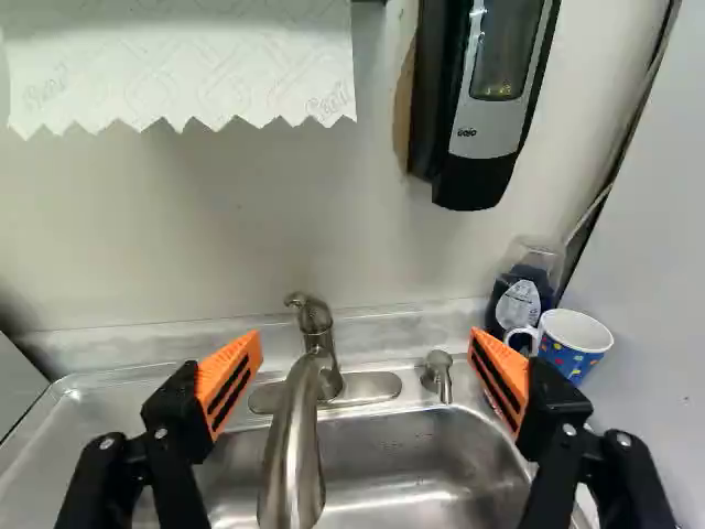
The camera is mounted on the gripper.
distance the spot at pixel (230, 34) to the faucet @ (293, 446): 10.8 in
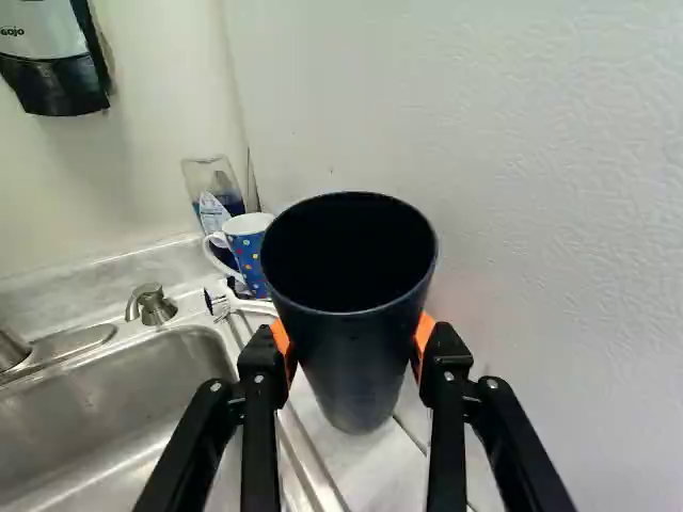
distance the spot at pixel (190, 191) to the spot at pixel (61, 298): 10.9 in
